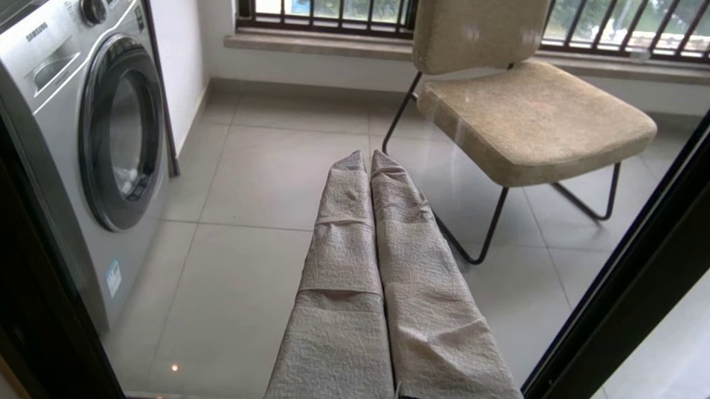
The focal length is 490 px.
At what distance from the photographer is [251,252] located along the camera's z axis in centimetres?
153.1

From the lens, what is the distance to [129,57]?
1.132 metres

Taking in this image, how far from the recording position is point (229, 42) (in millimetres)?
2041

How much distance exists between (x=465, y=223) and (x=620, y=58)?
3.813 feet

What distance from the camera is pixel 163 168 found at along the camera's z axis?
153.5 cm

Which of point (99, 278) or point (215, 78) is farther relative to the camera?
point (215, 78)

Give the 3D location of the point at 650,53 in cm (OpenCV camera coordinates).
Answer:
(129.9, -64.4, 222.6)

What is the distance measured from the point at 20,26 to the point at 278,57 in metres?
1.367

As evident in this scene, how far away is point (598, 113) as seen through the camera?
159.0cm

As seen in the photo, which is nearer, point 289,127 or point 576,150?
point 576,150

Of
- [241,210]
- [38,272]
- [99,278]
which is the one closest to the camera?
[38,272]

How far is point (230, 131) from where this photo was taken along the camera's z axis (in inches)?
77.30

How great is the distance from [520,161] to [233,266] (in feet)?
2.892

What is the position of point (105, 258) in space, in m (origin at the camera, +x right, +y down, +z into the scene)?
(-0.600, 0.143, 1.146)

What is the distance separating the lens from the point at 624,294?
0.701 m

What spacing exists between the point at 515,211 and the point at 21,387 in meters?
1.549

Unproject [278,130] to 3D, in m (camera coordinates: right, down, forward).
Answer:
(-0.312, -0.279, 1.994)

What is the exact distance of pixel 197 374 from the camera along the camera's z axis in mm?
1222

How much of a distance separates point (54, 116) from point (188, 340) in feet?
2.231

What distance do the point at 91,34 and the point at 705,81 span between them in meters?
2.390

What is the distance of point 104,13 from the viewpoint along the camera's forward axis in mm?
1014

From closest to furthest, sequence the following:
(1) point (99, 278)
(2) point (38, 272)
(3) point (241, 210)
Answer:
1. (2) point (38, 272)
2. (1) point (99, 278)
3. (3) point (241, 210)

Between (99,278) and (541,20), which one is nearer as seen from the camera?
(99,278)
